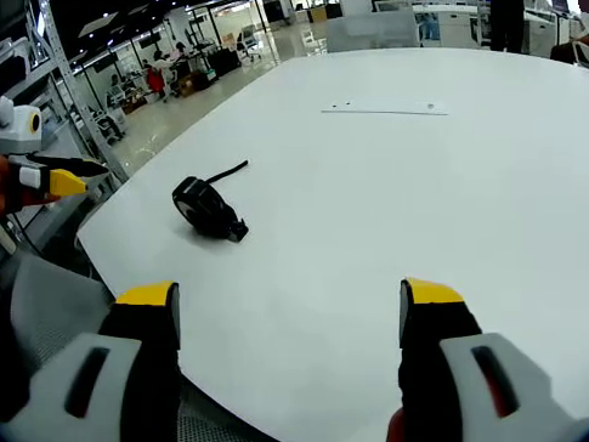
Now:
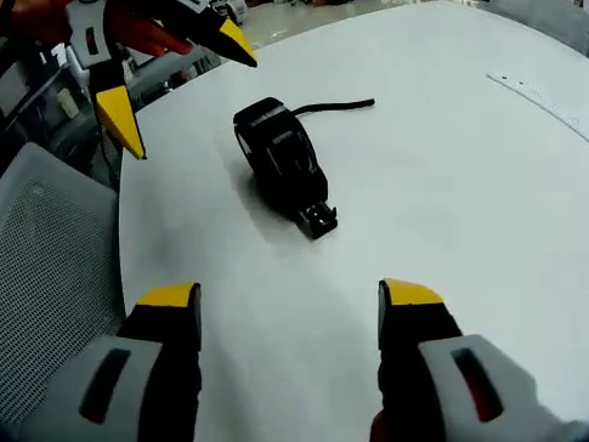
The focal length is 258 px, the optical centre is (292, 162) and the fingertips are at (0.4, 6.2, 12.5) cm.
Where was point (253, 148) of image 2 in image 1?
[191, 204]
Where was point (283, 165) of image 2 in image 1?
[209, 207]
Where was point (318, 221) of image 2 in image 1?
[237, 229]
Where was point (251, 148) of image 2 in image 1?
[190, 204]
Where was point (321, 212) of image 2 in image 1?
[236, 225]
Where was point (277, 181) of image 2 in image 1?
[210, 218]
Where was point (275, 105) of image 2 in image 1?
[192, 179]
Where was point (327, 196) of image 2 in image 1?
[237, 218]
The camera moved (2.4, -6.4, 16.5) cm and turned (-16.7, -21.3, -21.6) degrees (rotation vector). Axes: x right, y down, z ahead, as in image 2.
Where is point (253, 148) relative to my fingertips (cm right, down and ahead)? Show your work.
Same point in image 1: (191, 204)
Lens distortion: too large to triangulate
Depth by eye ≈ 19.5 cm
Right of the camera = (x - centre x) · depth / focal length = (253 - 292) · 19.5 / 258 = -2.9 cm
Down from the camera = (y - centre y) · depth / focal length = (148 - 162) · 19.5 / 258 = -1.1 cm
Offset = (right, down, depth) - fingertips = (-2.9, -1.1, 19.5) - (0.4, 6.2, 12.5) = (-3.3, -7.3, 7.0) cm
Would closing now pinch that exact spot? no
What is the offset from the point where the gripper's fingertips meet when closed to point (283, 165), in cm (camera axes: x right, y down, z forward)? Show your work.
Same point in image 1: (209, 207)
Lens distortion: small
With the camera's turn undone = (209, 207) rotated by (16.7, 21.3, 21.6) degrees = (310, 117)
Disparity in y = 117 - 165 = -48 px
Pixels from centre = 117 - 162 = -45 px
Depth = (focal length · move down - pixels from centre · move ahead) / disparity = (258 · (-6.4) - (-45) · 16.5) / (-48) = (-1651.2 - (-742.5)) / (-48) = -908.7 / (-48) = 18.9 cm
Right of the camera = (x - centre x) · depth / focal length = (283 - 292) · 18.9 / 258 = -0.7 cm
Down from the camera = (y - centre y) · depth / focal length = (165 - 162) · 18.9 / 258 = 0.2 cm
Offset = (right, down, depth) - fingertips = (-0.7, 0.2, 18.9) - (0.4, 6.2, 12.5) = (-1.1, -6.0, 6.4) cm
Would closing now pinch that exact spot? no
